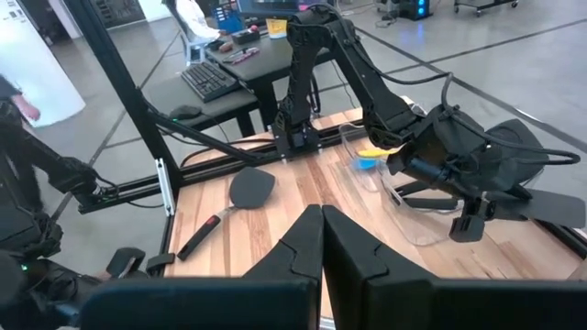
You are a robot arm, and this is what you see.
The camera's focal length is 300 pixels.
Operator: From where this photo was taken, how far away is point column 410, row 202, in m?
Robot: 0.62 m.
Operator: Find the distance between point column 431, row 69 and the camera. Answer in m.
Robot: Maybe 3.23 m.
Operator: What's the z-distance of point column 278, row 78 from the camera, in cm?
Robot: About 114 cm.
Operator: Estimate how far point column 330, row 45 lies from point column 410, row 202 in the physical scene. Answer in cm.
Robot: approx 36 cm
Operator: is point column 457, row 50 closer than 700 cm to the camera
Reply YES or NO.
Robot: YES
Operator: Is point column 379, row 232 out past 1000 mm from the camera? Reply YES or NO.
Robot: NO
